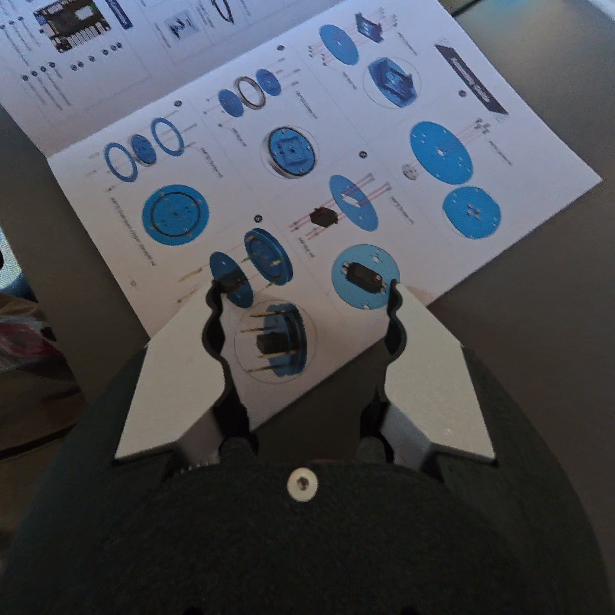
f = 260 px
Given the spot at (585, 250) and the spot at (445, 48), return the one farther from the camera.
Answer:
spot at (445, 48)
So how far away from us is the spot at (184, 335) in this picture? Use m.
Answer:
0.093
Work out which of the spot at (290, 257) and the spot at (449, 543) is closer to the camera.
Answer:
spot at (449, 543)
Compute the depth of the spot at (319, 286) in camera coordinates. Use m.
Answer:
0.151
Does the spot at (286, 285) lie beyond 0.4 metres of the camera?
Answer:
no
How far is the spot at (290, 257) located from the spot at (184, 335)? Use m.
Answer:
0.081
